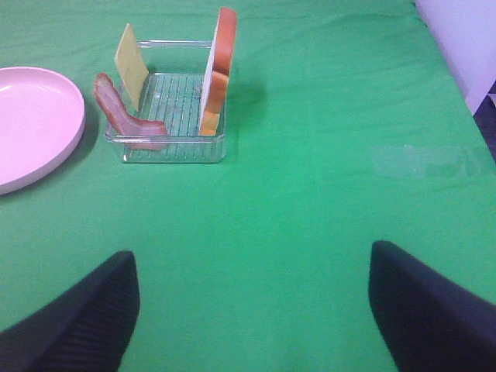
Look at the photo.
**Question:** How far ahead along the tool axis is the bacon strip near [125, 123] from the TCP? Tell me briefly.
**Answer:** 35.6 centimetres ahead.

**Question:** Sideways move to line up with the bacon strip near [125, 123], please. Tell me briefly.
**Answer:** About 13.9 centimetres to the left.

